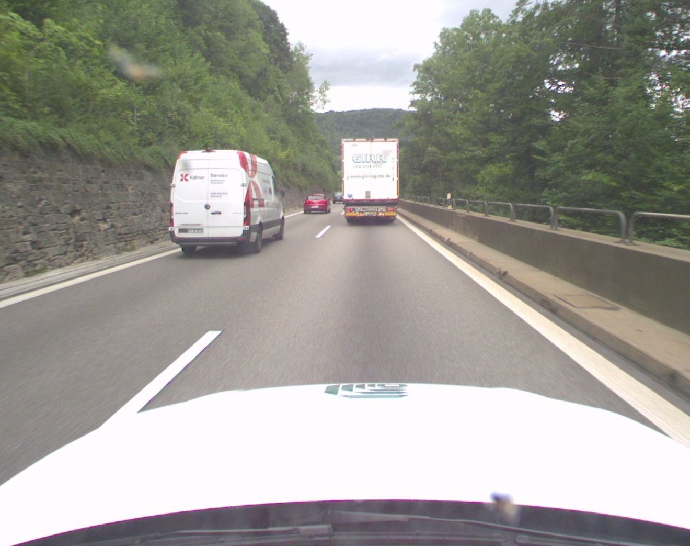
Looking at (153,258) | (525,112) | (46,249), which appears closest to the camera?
(46,249)

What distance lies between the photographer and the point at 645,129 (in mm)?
15316

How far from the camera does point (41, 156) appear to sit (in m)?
10.6

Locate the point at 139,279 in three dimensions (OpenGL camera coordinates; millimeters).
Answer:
(-3611, -78, -9228)

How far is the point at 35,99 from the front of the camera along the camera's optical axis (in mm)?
11001

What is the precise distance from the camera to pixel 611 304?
6043mm

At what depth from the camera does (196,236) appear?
36.5 feet

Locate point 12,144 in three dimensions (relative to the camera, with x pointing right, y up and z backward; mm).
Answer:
(-6397, 2471, -9728)

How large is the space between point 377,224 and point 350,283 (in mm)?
15013

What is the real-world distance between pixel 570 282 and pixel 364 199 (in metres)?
15.0

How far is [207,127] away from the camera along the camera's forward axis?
23.3 m

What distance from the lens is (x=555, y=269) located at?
324 inches

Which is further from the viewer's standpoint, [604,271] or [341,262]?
[341,262]

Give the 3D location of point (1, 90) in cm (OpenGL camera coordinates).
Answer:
(-706, 373, -1024)

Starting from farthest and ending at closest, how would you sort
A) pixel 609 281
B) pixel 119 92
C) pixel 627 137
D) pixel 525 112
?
pixel 525 112
pixel 627 137
pixel 119 92
pixel 609 281

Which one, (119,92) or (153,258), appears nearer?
(153,258)

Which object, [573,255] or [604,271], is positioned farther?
[573,255]

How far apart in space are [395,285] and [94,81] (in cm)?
1064

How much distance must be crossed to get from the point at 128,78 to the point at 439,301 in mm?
15517

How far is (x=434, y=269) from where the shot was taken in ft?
32.9

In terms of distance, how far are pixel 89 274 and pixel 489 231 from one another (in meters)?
8.97

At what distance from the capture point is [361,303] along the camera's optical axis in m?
7.16

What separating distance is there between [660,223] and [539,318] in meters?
12.7
